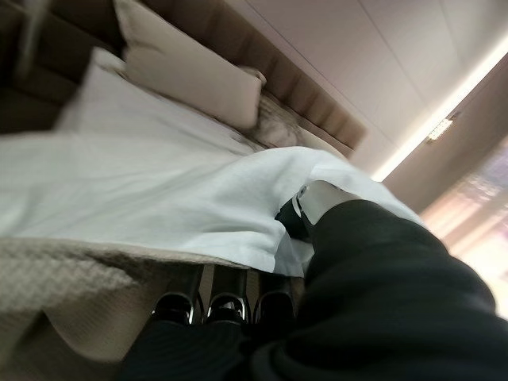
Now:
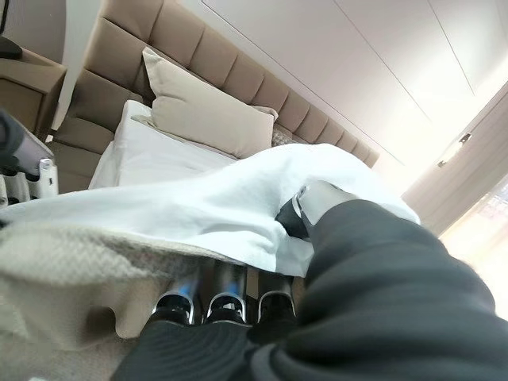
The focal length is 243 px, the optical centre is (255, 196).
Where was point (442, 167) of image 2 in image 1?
[430, 145]
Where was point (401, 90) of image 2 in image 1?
[395, 62]
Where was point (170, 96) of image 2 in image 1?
[144, 46]
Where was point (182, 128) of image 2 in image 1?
[156, 81]
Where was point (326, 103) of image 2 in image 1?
[317, 71]
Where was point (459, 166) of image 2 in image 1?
[447, 145]
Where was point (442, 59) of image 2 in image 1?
[439, 30]
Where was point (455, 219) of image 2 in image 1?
[438, 198]
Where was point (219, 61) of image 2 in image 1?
[201, 11]
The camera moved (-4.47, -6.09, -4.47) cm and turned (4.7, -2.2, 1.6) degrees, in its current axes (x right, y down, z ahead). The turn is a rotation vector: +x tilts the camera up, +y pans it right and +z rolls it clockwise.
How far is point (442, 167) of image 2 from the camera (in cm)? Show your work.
Same point in image 1: (430, 145)
Lens distortion: small
Corrected for the turn = (430, 145) rotated by (-4.7, 2.2, -1.6) degrees = (441, 159)
Parallax in y = 159 - 167 = -8 px, too small to triangulate
Estimated depth ≈ 259.7 cm
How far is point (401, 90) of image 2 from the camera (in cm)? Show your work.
Same point in image 1: (395, 62)
Lens distortion: small
Corrected for the turn = (395, 62) rotated by (-4.7, 2.2, -1.6) degrees = (398, 80)
Parallax in y = 80 - 90 = -10 px
Pixels from centre = 80 - 196 = -116 px
Depth = (focal length × move down - pixels from centre × move ahead) / parallax = (243 × (-6.09) - (-116) × (-4.47)) / (-10) = (-1479.87 - 518.52) / (-10) = -1998.39 / (-10) = 199.8 cm
